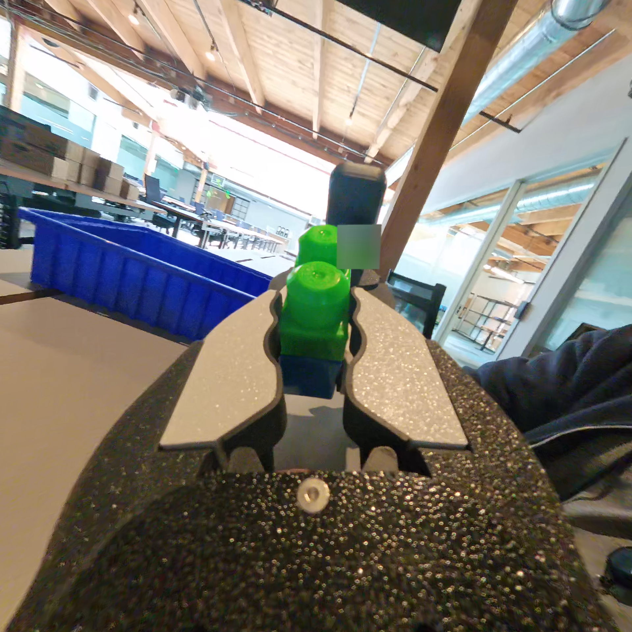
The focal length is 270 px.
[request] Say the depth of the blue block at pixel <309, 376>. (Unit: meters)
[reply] 0.126 m
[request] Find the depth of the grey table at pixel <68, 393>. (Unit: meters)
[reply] 0.235 m
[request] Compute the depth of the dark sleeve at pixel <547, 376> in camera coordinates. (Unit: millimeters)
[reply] 361 mm
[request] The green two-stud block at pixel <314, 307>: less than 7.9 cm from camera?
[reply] no
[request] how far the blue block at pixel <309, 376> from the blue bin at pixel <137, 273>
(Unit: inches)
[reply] 14.7 in
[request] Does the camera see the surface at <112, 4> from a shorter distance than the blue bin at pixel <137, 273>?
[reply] no
